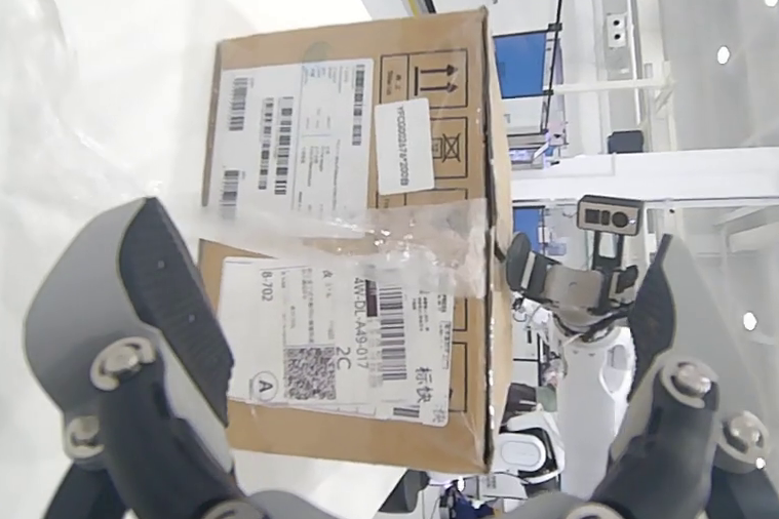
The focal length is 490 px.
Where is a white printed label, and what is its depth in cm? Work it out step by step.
Pixel: (288, 128)
Edges: (287, 211), (294, 63)
Size in the image = sqrt((294 - 287)^2 + (211 - 63)^2) = 148 px
Real size ≈ 8.6 cm
Depth = focal length * real size / size in the image = 490 * 8.6 / 148 = 28.5 cm
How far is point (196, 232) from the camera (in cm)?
27.3
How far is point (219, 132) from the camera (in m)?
0.285
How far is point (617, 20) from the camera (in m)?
6.255
